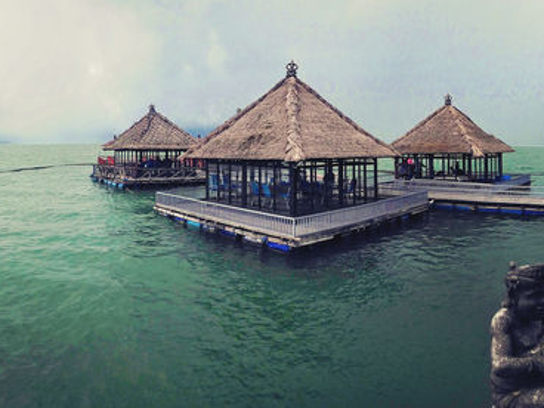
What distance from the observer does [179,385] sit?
9601 mm

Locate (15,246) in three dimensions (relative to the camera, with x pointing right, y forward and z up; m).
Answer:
(-13.24, 21.96, -2.19)

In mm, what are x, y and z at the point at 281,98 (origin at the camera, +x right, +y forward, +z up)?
(451, 25421, 5818)

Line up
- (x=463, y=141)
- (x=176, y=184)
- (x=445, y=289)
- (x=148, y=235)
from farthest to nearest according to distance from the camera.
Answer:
1. (x=176, y=184)
2. (x=463, y=141)
3. (x=148, y=235)
4. (x=445, y=289)

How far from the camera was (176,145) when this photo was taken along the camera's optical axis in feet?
152

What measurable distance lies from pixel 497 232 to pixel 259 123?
13.7 m

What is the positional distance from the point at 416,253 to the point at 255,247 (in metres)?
7.00

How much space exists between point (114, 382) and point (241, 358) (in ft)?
9.85

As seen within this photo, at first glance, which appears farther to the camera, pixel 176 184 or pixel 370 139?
pixel 176 184

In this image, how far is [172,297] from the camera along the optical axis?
1482cm

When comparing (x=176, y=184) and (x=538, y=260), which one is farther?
(x=176, y=184)

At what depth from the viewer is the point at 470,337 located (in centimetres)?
1237

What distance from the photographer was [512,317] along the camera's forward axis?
21.0ft

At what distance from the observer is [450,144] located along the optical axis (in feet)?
118

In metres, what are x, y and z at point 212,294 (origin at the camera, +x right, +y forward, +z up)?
(-2.03, 15.16, -3.05)

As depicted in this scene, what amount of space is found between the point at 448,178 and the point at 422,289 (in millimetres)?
25273

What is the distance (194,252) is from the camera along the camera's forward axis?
2060cm

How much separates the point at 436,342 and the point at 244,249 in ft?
33.7

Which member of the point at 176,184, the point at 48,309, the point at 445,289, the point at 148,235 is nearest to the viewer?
the point at 48,309

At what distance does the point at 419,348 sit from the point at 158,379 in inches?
248

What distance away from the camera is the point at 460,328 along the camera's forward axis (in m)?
13.0

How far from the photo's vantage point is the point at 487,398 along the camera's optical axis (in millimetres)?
9544
